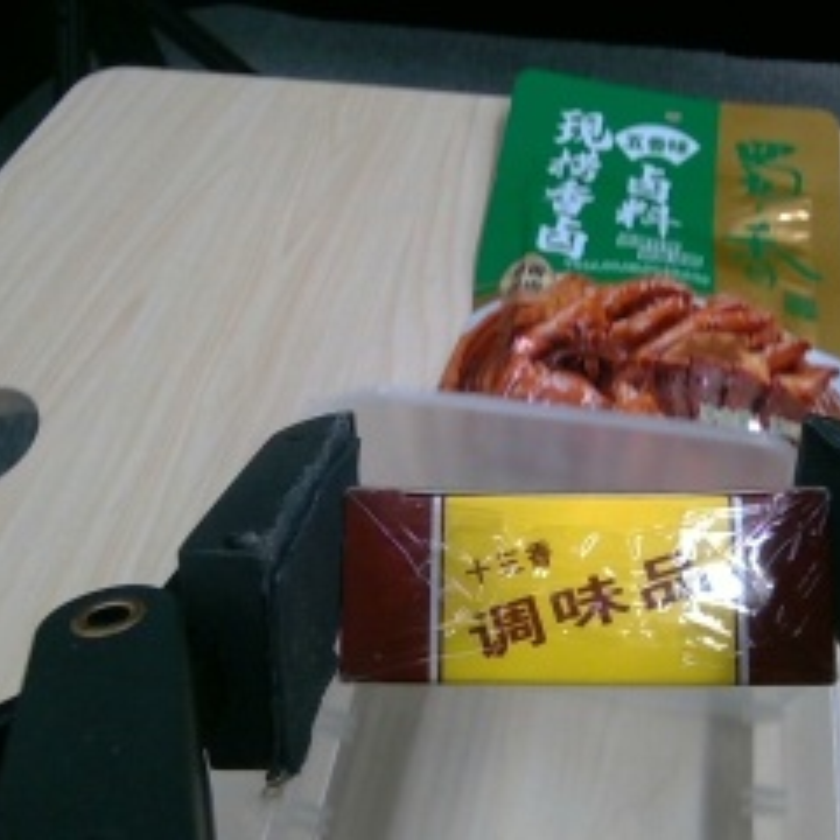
**Question:** length the orange-banded packet please
**Answer:** About 5.5cm.

**Question:** Depth estimate for the orange-banded packet, please.
**Answer:** About 8.5cm.

**Question:** Could you tell me the width of the orange-banded packet?
**Answer:** About 2.1cm.

